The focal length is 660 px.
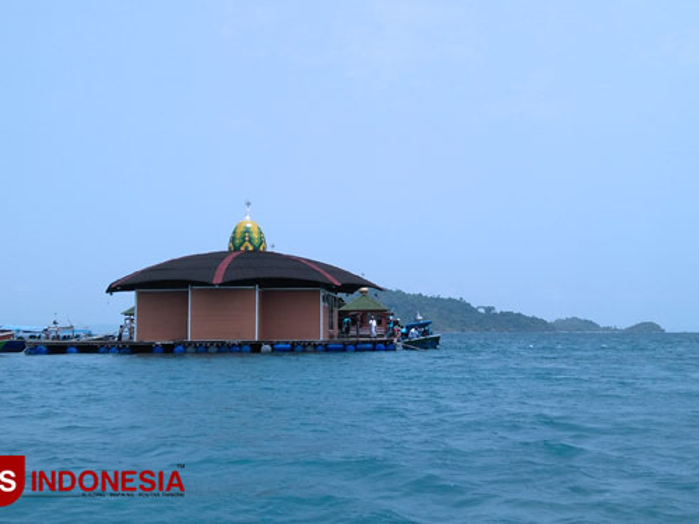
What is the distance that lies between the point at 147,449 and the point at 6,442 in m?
2.66

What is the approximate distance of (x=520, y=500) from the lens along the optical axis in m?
7.52

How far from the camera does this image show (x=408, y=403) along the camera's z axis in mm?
16308

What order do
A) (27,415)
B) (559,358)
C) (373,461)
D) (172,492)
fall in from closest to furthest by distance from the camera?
(172,492)
(373,461)
(27,415)
(559,358)

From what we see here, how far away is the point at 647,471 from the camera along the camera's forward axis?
881cm

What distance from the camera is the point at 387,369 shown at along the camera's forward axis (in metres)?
27.3

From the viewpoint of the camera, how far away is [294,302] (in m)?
40.7

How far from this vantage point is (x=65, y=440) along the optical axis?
11.2m

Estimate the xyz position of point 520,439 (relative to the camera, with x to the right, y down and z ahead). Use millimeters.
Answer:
(2944, 3056, 11320)

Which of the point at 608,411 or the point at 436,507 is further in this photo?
the point at 608,411

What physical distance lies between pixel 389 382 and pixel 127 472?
13.8m

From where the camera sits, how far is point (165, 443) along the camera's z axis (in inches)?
428

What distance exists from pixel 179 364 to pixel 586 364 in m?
20.5

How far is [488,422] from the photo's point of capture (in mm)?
13231

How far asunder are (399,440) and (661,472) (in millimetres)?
4140

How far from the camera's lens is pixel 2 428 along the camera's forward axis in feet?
41.8

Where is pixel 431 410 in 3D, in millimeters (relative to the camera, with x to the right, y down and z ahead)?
(1869, 3389, 15093)

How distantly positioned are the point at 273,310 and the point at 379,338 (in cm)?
685

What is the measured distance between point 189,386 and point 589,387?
12.4m

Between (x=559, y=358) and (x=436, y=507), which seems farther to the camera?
(x=559, y=358)

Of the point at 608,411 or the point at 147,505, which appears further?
the point at 608,411

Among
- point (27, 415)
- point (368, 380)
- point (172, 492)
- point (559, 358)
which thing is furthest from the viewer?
point (559, 358)

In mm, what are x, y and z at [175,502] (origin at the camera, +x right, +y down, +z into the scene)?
(-1976, 2736, 7595)
